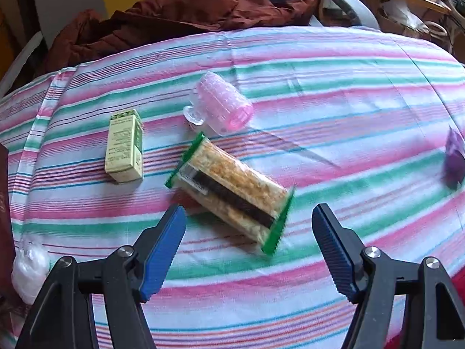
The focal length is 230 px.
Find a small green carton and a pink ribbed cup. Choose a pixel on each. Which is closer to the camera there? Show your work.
Small green carton: at (124, 145), depth ~ 19.2 cm
Pink ribbed cup: at (222, 106), depth ~ 21.6 cm
Comparison: 19.2 < 21.6
Answer: small green carton
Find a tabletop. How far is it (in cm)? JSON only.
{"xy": [326, 117], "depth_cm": 24.4}
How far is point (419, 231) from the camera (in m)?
0.17
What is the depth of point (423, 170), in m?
0.20
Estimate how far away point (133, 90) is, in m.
0.27
